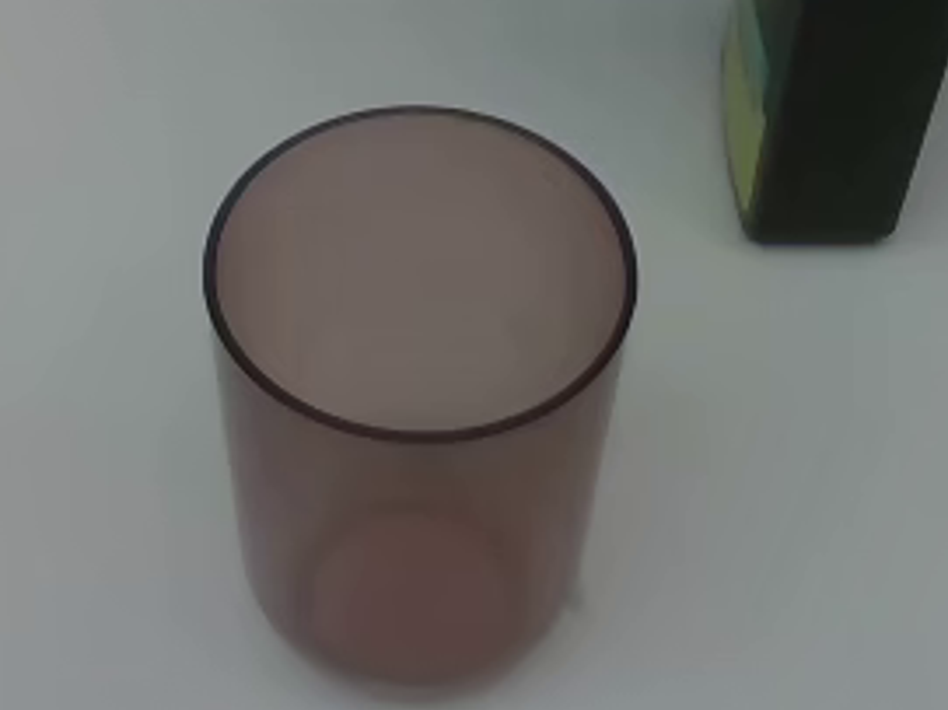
Operator: If a detector's box for the cup landed squarely on the bottle near 865,5, is the box displaced to the left or right of where it belongs?
A) left
B) right
Robot: B
Operator: A person faces the camera. To push the bottle near 865,5 toward the cup, which way should they slide it, their right or left?
A) right
B) left
Robot: A
Operator: Treating the picture as a map oriented with south at the top, which is further south: the bottle near 865,5 or the cup?
A) the bottle
B) the cup
Robot: A
